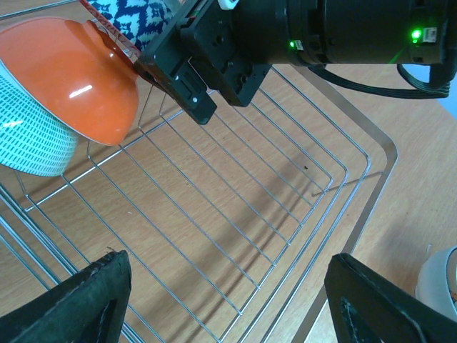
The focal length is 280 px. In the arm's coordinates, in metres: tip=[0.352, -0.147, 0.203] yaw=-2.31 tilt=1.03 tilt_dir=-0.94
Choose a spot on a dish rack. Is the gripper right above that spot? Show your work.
Dish rack: at (230, 211)
Where the gripper would land: (158, 309)
Gap right in the picture: about 0.068 m
Gap up in the picture: about 0.105 m
Picture right, in the arm's axes = (cos(yaw), sin(yaw)) = (cos(-2.31), sin(-2.31)) = (-0.674, -0.739)
Picture up, in the arm's axes = (-sin(yaw), cos(yaw)) = (0.739, -0.674)
Move = gap right * picture right + gap up * picture up = 0.068 * (-0.674, -0.739) + 0.105 * (0.739, -0.674) = (0.032, -0.121) m
Goal = tip + move = (0.352, -0.147) + (0.032, -0.121) = (0.384, -0.268) m
Length of the move = sqrt(0.032^2 + (-0.121)^2) = 0.125 m
Lined up (within 0.02 m)? 0.125 >= 0.02, so no
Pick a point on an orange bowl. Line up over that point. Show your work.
Orange bowl: at (68, 64)
Where the gripper would land: (158, 309)
Gap right in the picture: about -0.097 m
Gap up in the picture: about 0.138 m
Picture right, in the arm's axes = (cos(yaw), sin(yaw)) = (cos(-2.31), sin(-2.31)) = (-0.674, -0.739)
Picture up, in the arm's axes = (-sin(yaw), cos(yaw)) = (0.739, -0.674)
Move = gap right * picture right + gap up * picture up = -0.097 * (-0.674, -0.739) + 0.138 * (0.739, -0.674) = (0.167, -0.021) m
Goal = tip + move = (0.352, -0.147) + (0.167, -0.021) = (0.519, -0.168) m
Length of the move = sqrt(0.167^2 + (-0.021)^2) = 0.168 m
Lined up to begin with (within 0.02 m)? 0.168 >= 0.02, so no
